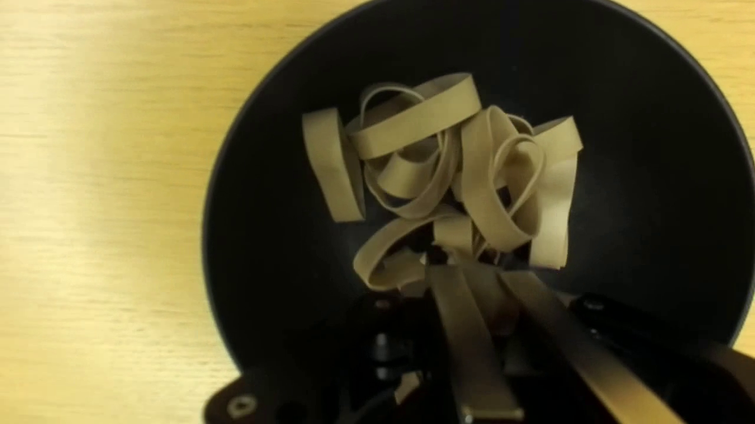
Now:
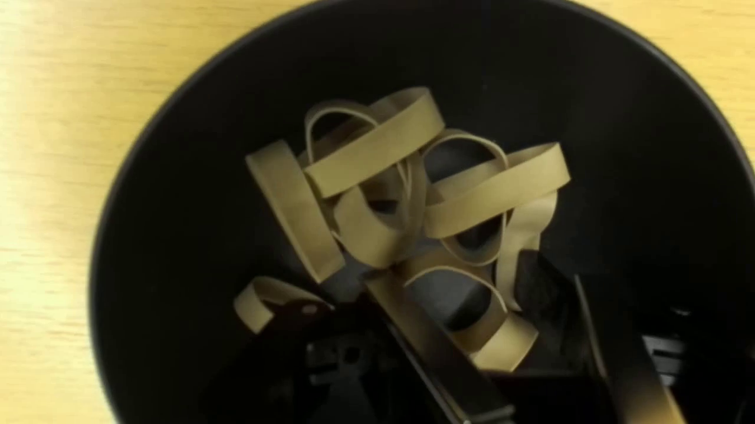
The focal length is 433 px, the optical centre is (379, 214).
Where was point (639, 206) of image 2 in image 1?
[658, 190]
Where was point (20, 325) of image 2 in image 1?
[130, 305]
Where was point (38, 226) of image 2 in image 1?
[146, 221]
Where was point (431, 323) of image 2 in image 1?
on the gripper
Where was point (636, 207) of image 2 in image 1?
[655, 191]
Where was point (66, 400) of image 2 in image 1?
[165, 369]
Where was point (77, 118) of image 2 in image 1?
[179, 131]
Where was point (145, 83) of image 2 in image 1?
[235, 100]
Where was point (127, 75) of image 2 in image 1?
[220, 94]
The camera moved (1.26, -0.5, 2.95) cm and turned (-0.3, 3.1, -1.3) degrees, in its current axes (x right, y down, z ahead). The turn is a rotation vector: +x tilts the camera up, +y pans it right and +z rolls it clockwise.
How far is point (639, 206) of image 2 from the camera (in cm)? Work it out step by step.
Same point in image 1: (658, 190)
Lens distortion: small
Without the rotation = (658, 190) rotated by (0.3, -3.1, 1.3) degrees = (626, 194)
Parallax in x = 626 - 639 = -13 px
Pixels from centre = 626 - 379 = 247 px
Depth = (focal length · move right - pixels from centre · move ahead) / parallax = (433 · 1.26 - 247 · 2.95) / (-13) = (545.58 - 728.65) / (-13) = -183.07 / (-13) = 14.1 cm
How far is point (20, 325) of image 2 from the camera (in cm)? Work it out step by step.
Same point in image 1: (130, 305)
Lens distortion: small
Without the rotation = (130, 305) rotated by (0.3, -3.1, 1.3) degrees = (96, 300)
Parallax in x = 96 - 20 = 76 px
Pixels from centre = 96 - 379 = -283 px
Depth = (focal length · move right - pixels from centre · move ahead) / parallax = (433 · 1.26 - (-283) · 2.95) / 76 = (545.58 - (-834.85)) / 76 = 1380.43 / 76 = 18.2 cm
